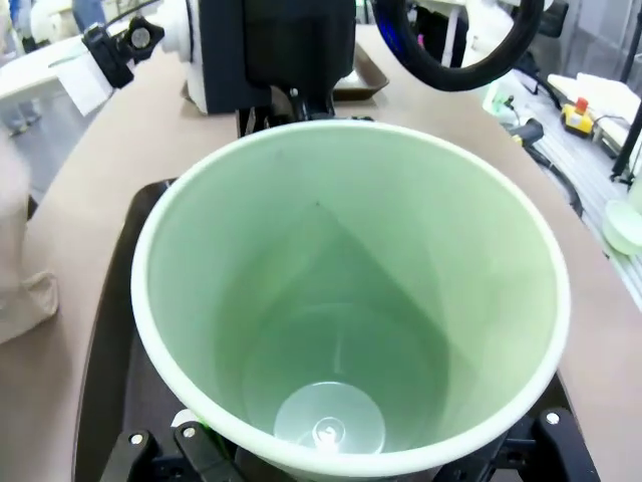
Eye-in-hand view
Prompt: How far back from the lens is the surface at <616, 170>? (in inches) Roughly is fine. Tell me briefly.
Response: From the viewpoint of this photo, the surface at <616, 170> is 20 inches away.

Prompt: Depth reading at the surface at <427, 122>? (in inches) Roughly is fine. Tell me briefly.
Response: The camera is separated from the surface at <427, 122> by 17 inches.

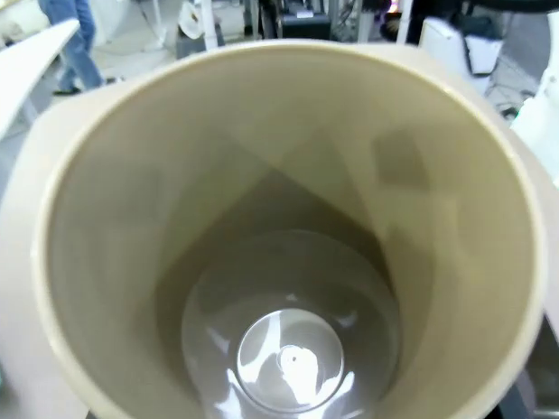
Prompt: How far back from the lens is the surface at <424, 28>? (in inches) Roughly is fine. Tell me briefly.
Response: From the viewpoint of this photo, the surface at <424, 28> is 64 inches away.

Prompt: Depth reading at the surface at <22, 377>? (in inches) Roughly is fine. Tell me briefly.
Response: The camera is separated from the surface at <22, 377> by 6 inches.

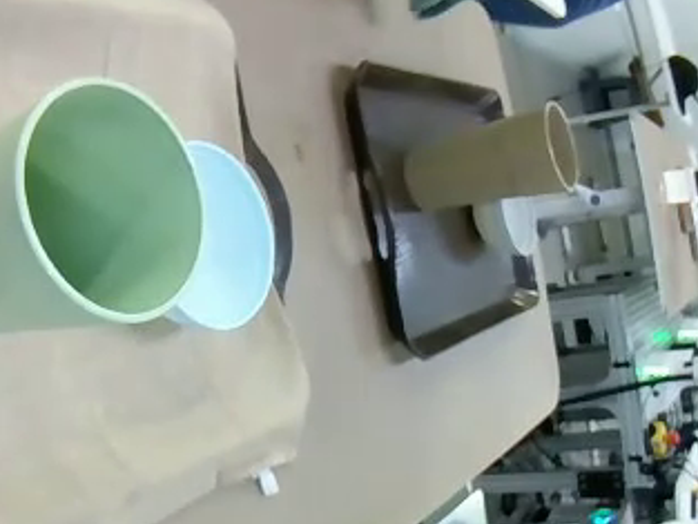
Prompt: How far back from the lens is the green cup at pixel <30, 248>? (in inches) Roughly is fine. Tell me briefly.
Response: From the viewpoint of this photo, the green cup at pixel <30, 248> is 9 inches away.

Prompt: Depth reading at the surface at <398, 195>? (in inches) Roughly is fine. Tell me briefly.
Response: The camera is separated from the surface at <398, 195> by 31 inches.

